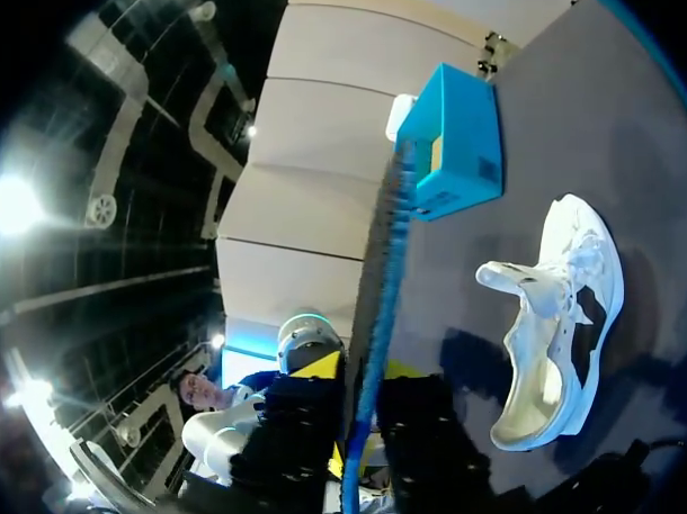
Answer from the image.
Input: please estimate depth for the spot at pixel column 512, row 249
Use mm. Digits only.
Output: 323
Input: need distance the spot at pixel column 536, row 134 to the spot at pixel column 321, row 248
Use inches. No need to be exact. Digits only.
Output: 58
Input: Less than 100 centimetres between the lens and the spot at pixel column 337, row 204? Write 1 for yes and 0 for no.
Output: 0
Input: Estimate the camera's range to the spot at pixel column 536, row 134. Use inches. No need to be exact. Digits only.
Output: 10
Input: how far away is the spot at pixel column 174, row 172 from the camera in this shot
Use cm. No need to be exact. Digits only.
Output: 356
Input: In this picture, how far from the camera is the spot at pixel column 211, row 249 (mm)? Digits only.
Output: 5327
